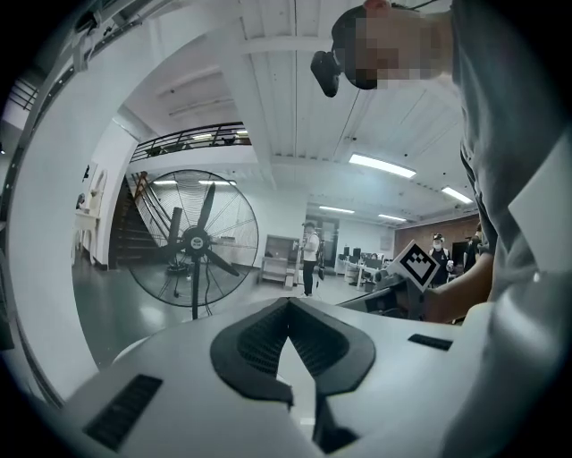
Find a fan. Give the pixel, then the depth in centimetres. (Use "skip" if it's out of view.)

[193, 241], 65cm

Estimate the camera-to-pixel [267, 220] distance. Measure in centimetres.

349cm

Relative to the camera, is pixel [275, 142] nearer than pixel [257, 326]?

no

